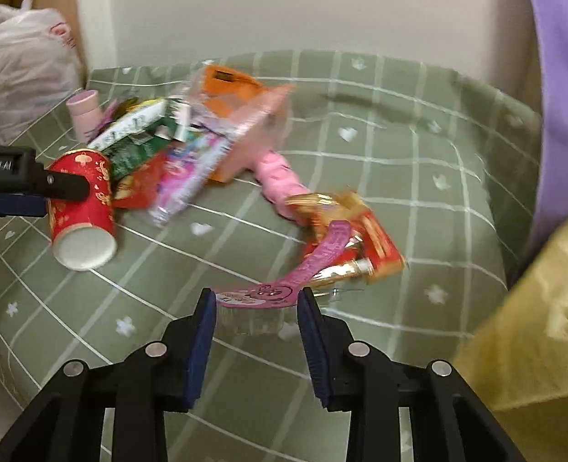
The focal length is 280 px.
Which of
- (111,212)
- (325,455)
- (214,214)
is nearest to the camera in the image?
(325,455)

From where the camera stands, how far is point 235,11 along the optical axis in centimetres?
27.8

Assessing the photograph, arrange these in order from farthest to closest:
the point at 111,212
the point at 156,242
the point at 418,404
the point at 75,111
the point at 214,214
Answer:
the point at 75,111, the point at 214,214, the point at 156,242, the point at 111,212, the point at 418,404

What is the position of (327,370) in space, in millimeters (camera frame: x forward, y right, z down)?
(74, 13, 40)

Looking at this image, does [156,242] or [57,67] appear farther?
[57,67]

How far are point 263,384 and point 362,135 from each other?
0.771 ft

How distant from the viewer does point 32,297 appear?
155mm

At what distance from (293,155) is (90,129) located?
0.29 m

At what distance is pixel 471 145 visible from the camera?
0.826 ft

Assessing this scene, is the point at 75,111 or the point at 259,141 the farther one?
the point at 75,111

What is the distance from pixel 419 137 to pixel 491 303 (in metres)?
0.17

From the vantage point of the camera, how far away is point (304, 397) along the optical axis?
0.14 m

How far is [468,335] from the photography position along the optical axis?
0.14m

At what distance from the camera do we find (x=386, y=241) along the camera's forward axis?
181mm

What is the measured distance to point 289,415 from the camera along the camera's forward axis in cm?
13.5

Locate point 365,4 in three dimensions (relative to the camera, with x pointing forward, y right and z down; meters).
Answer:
(0.229, 0.098, -0.248)

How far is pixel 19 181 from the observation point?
97mm

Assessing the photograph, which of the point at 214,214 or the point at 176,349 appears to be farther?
the point at 214,214

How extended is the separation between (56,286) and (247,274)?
0.515 feet

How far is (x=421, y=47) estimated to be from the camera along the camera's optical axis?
0.24 m

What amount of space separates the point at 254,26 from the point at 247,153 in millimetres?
195

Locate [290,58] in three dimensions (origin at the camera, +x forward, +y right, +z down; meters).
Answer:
(0.280, 0.012, -0.196)

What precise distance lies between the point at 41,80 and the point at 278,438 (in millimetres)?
483
